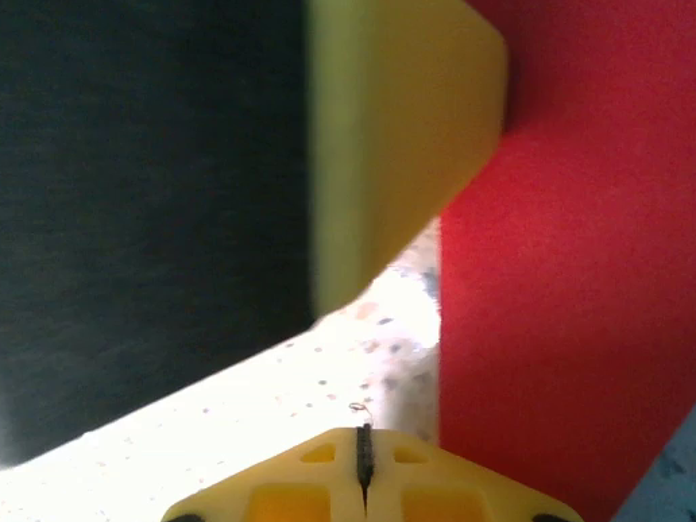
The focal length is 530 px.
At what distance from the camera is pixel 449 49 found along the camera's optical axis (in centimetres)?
5.3

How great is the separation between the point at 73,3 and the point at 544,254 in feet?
0.207

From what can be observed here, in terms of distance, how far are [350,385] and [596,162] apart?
0.059 metres

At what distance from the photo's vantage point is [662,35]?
0.201 feet

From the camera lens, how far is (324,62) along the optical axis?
0.131 feet

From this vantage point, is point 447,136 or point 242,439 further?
point 242,439

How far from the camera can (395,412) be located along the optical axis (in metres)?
0.097

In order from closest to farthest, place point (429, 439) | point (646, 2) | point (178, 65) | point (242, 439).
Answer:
point (178, 65) < point (646, 2) < point (429, 439) < point (242, 439)

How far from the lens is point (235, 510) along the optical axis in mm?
64

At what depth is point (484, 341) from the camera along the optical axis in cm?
8.3

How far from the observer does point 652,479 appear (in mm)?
72

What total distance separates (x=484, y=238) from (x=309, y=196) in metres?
0.043

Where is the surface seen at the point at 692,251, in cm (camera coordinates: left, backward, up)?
(-4.3, -6.4, 0.1)

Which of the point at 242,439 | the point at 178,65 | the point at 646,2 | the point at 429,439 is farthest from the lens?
the point at 242,439

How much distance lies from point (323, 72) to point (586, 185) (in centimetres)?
4.5

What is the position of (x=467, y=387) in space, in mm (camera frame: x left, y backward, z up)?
(-20, -86, -21)

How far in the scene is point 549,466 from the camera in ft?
0.263

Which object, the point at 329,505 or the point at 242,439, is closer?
the point at 329,505

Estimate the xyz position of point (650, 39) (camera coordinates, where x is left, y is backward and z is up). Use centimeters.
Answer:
(-3.6, -6.2, 2.7)

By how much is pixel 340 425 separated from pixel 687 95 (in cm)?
8.1

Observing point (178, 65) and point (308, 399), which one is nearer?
point (178, 65)

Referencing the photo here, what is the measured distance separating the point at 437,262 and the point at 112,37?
0.060 m

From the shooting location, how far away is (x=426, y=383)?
0.091 metres
